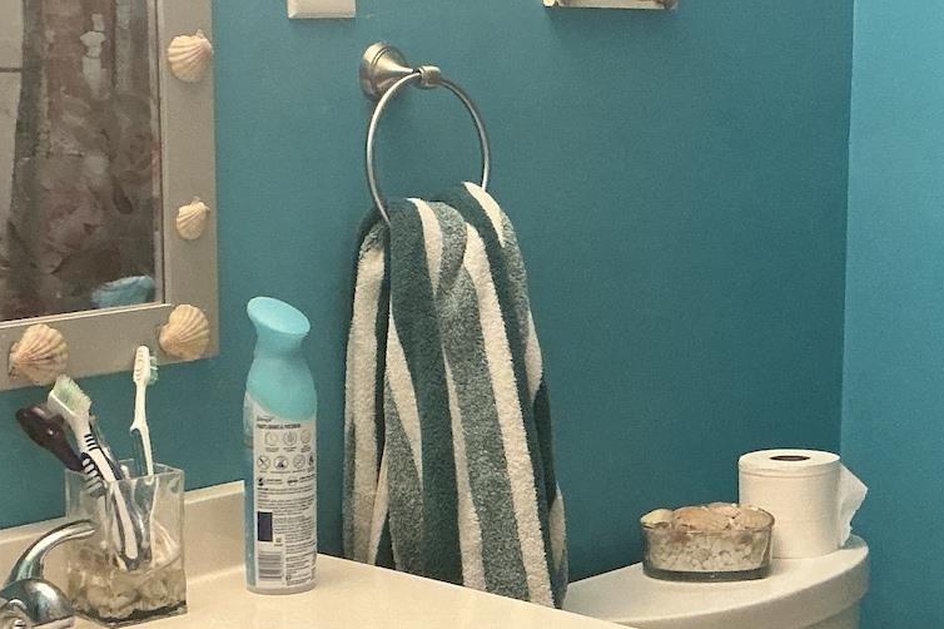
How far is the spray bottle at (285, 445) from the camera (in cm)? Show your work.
Edges: (281, 300), (279, 593)
Real size: about 24.3 cm
Apparent size = sqrt((281 - 279)^2 + (593 - 300)^2) = 293 px
Focal length: about 2070 px
Depth = focal length * real size / apparent size = 2070 * 24.3 / 293 = 171.7 cm
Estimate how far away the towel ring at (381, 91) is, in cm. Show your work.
Edges: (385, 42), (385, 217)
Real size: about 15.9 cm
Apparent size = 217 - 42 = 175 px
Depth = focal length * real size / apparent size = 2070 * 15.9 / 175 = 188.1 cm
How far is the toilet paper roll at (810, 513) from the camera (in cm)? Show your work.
Edges: (738, 494), (866, 494)
Real size: about 14.5 cm
Apparent size = 866 - 738 = 128 px
Depth = focal length * real size / apparent size = 2070 * 14.5 / 128 = 234.5 cm
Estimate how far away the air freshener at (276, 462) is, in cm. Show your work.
Edges: (278, 299), (278, 593)
Real size: about 24.4 cm
Apparent size = 593 - 299 = 294 px
Depth = focal length * real size / apparent size = 2070 * 24.4 / 294 = 171.8 cm
